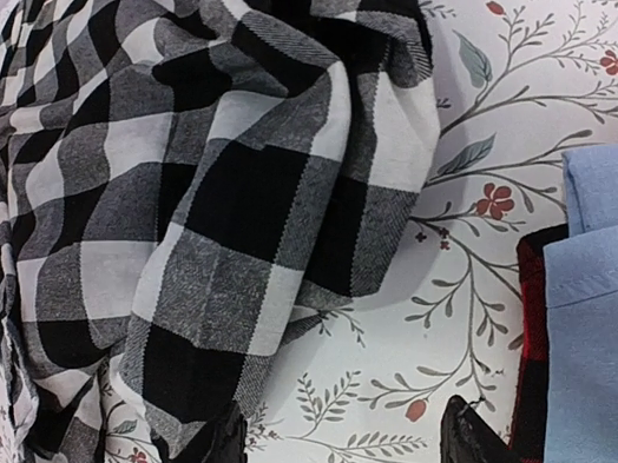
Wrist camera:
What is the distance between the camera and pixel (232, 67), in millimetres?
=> The camera is 185mm from pixel (232, 67).
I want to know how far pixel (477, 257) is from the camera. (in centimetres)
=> The depth is 15.3cm.
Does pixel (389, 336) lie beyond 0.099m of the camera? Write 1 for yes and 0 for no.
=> 1
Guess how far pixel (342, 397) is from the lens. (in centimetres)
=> That's 16.9cm.
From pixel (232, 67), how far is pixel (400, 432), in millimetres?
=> ~187mm
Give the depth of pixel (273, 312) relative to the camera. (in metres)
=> Its depth is about 0.140m.
